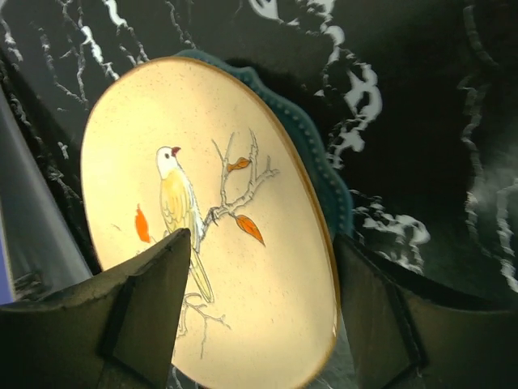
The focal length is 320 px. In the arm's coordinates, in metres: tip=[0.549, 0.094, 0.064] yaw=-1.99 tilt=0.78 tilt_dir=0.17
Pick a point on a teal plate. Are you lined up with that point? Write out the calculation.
Teal plate: at (328, 182)
Spot straight below the gripper: (264, 235)
Offset right in the picture ≈ 0.026 m
Offset up in the picture ≈ 0.025 m
Picture right, in the arm's axes = (cos(yaw), sin(yaw)) = (cos(-1.99), sin(-1.99)) = (-0.407, -0.913)
Picture up, in the arm's axes = (-sin(yaw), cos(yaw)) = (0.913, -0.407)
Move = offset right × picture right + offset up × picture up = 0.026 × (-0.407, -0.913) + 0.025 × (0.913, -0.407) = (0.012, -0.034) m
New position = tip + move = (0.549, 0.094) + (0.012, -0.034) = (0.561, 0.060) m
Distance to move = √(0.012² + (-0.034)²) = 0.036 m
Lined up (within 0.02 m)? 0.036 ≥ 0.02, so no
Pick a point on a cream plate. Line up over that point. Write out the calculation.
Cream plate: at (219, 211)
Spot straight below the gripper: (264, 235)
Offset right in the picture ≈ -0.032 m
Offset up in the picture ≈ 0.005 m
Picture right, in the arm's axes = (cos(yaw), sin(yaw)) = (cos(-1.99), sin(-1.99)) = (-0.407, -0.913)
Picture up, in the arm's axes = (-sin(yaw), cos(yaw)) = (0.913, -0.407)
Move = offset right × picture right + offset up × picture up = -0.032 × (-0.407, -0.913) + 0.005 × (0.913, -0.407) = (0.018, 0.027) m
New position = tip + move = (0.549, 0.094) + (0.018, 0.027) = (0.567, 0.121) m
Distance to move = √(0.018² + 0.027²) = 0.032 m
Lined up before the move (within 0.02 m)? 0.032 ≥ 0.02, so no
